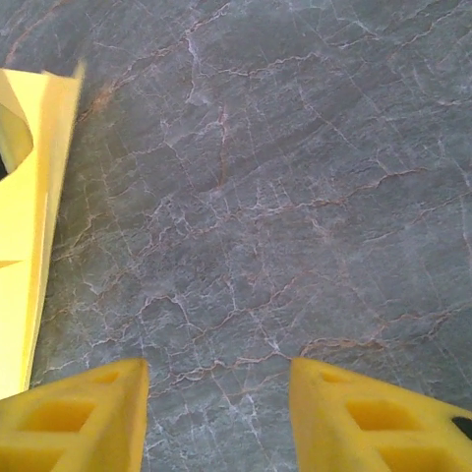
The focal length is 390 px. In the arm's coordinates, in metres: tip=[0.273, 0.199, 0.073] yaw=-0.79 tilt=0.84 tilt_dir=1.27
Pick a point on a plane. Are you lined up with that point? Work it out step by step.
Plane: at (9, 247)
Where the gripper would land, going straight down: (293, 363)
Error right in the picture: about -0.128 m
Error up in the picture: about 0.051 m
Picture right, in the arm's axes = (cos(yaw), sin(yaw)) = (cos(-0.79), sin(-0.79)) = (0.704, -0.710)
Picture up, in the arm's axes = (-sin(yaw), cos(yaw)) = (0.710, 0.704)
Move = error right * picture right + error up * picture up = -0.128 * (0.704, -0.710) + 0.051 * (0.710, 0.704) = (-0.054, 0.127) m
Goal = tip + move = (0.273, 0.199) + (-0.054, 0.127) = (0.219, 0.326) m
Distance to move = sqrt((-0.054)^2 + 0.127^2) = 0.138 m
Lined up (within 0.02 m)? 0.138 >= 0.02, so no
